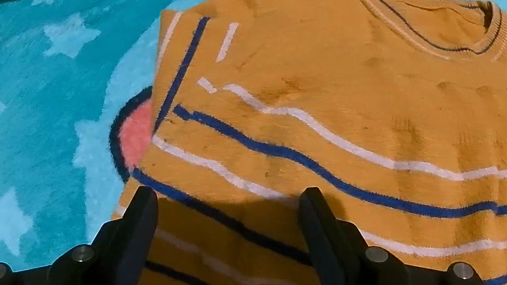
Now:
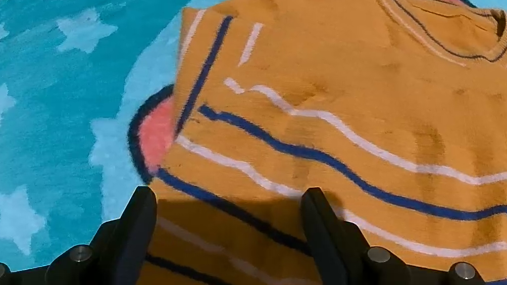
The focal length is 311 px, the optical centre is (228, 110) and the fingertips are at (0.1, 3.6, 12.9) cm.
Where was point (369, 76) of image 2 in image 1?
[348, 72]
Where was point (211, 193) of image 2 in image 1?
[184, 193]
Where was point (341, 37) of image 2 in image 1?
[319, 34]
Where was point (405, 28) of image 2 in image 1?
[387, 23]
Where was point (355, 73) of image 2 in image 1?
[333, 70]
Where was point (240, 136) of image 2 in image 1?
[212, 136]
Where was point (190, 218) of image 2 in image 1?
[165, 217]
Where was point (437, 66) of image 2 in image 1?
[420, 61]
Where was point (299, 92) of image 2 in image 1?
[272, 90]
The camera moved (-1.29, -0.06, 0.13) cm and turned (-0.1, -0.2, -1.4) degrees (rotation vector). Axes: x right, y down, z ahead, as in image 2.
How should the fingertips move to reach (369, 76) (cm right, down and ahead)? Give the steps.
Match in image 1: (348, 72)
Lens distortion: too large to triangulate
Depth by eye ≈ 15.4 cm
Right of the camera ≈ 7.6 cm
Down from the camera ≈ -1.8 cm
Offset = (right, down, depth) - fingertips = (7.6, -1.8, 15.4) - (0.1, 3.6, 12.9) = (7.5, -5.4, 2.5) cm
Would closing now pinch that exact spot? no
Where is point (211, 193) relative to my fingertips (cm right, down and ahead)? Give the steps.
Match in image 1: (184, 193)
Lens distortion: small
Corrected for the turn = (184, 193) rotated by (0.1, 0.2, 1.4) degrees = (183, 191)
Disparity in x = 183 - 211 = -28 px
Pixels from centre = 183 - 228 = -45 px
Depth = (focal length · move right - pixels from centre · move ahead) / disparity = (311 · (-1.29) - (-45) · 0.13) / (-28) = (-401.19 - (-5.85)) / (-28) = -395.34 / (-28) = 14.1 cm
Right of the camera = (x - centre x) · depth / focal length = (211 - 228) · 14.1 / 311 = -0.8 cm
Down from the camera = (y - centre y) · depth / focal length = (193 - 110) · 14.1 / 311 = 3.8 cm
Offset = (right, down, depth) - fingertips = (-0.8, 3.8, 14.1) - (0.1, 3.6, 12.9) = (-0.9, 0.2, 1.2) cm
Would closing now pinch that exact spot? maybe
